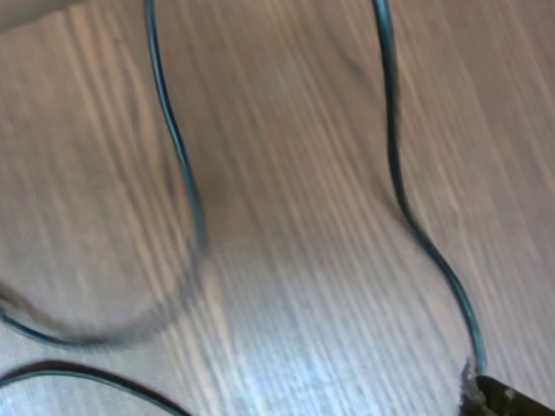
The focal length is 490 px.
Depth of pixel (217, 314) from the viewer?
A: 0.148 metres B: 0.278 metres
B
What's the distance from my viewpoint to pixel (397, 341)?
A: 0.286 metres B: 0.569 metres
A
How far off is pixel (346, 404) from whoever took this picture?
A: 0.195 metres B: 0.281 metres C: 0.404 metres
B
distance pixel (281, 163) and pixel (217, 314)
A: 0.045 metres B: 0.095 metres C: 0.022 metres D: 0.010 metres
B
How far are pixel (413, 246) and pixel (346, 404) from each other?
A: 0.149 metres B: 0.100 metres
B
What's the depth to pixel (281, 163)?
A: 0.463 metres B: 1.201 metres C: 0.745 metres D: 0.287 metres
D
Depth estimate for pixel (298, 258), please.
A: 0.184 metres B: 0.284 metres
B
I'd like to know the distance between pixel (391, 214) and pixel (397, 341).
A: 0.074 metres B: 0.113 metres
A
